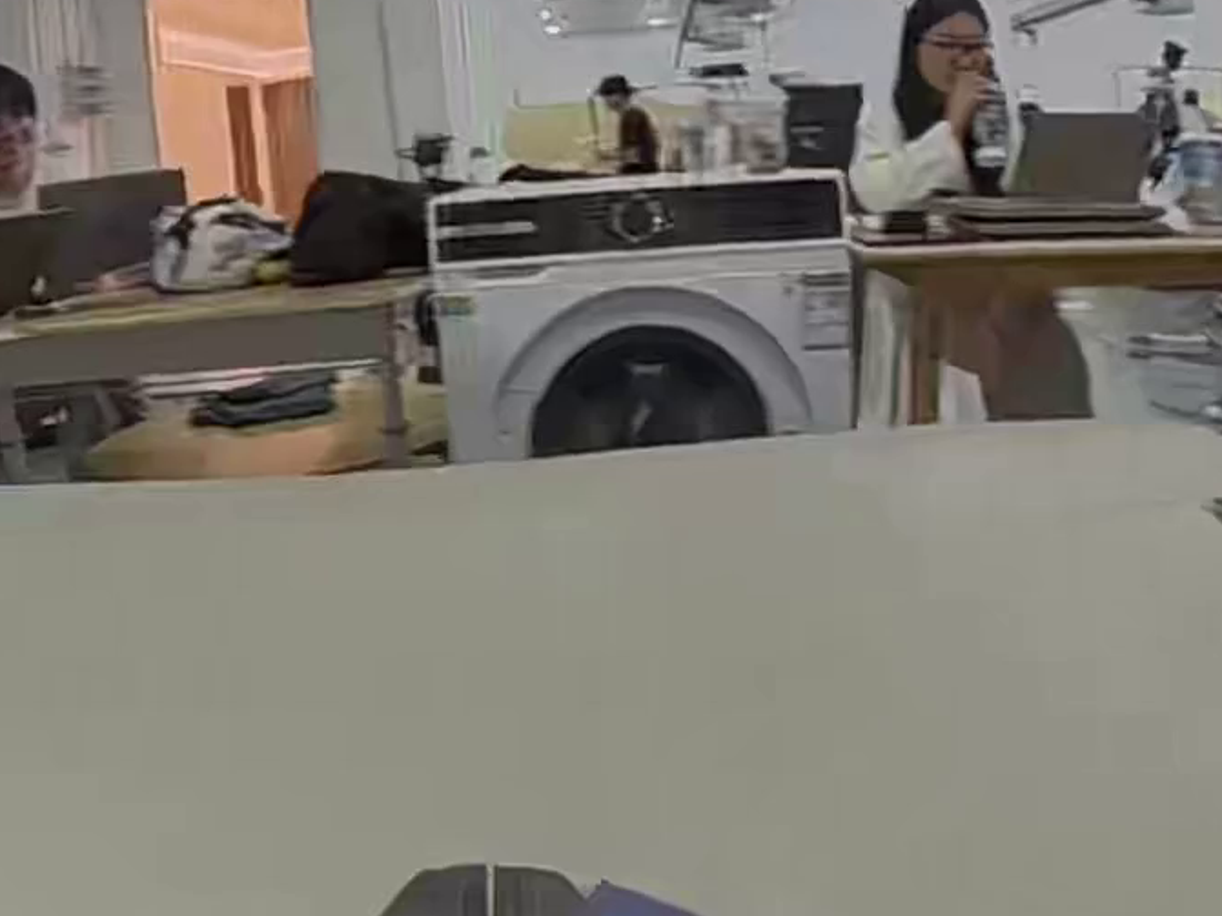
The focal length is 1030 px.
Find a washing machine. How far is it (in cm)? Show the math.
Location: (660, 303)
Endpoints: (438, 328), (852, 290)
Span in pixels = sqrt((852 - 438)^2 + (328 - 290)^2) = 416 px
Actual span: about 59.0 cm
Distance = focal length * actual span / span in pixels = 1030 * 59.0 / 416 = 146.1 cm
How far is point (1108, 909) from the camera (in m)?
0.34
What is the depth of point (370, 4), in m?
6.08
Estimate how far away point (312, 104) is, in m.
6.29
